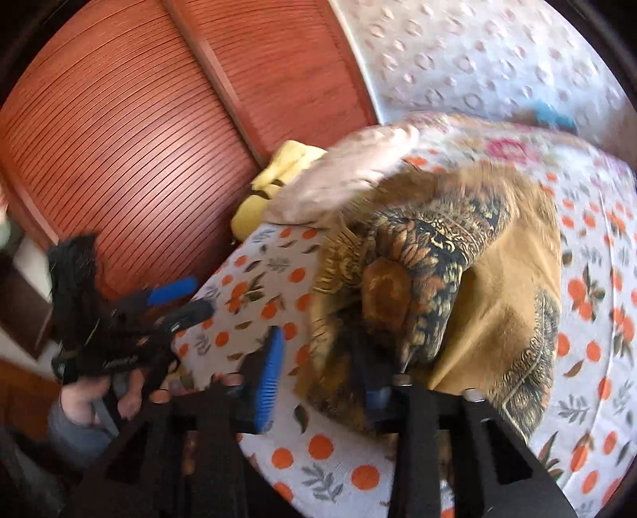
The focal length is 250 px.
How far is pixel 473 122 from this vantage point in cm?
87.4

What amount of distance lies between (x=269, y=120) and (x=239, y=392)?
3.015ft

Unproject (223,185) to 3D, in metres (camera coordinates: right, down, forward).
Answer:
(-0.323, -0.302, 0.779)

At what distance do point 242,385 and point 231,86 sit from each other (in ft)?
2.879

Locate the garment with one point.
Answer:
(438, 255)

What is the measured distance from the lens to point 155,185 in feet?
2.003

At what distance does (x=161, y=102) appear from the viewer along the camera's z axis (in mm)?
512

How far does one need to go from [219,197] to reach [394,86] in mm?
1831

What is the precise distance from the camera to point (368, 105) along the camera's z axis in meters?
1.090

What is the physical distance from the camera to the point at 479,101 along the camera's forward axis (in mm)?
1202

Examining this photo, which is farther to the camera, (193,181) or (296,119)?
(296,119)

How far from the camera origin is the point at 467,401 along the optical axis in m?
0.060

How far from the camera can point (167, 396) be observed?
0.066 m

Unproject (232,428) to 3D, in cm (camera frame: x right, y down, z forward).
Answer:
(-2.4, 4.4, 5.7)

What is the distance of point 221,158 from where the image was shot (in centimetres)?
73.7

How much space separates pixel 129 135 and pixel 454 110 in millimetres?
2063

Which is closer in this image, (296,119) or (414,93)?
(296,119)

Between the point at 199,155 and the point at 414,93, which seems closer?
the point at 199,155
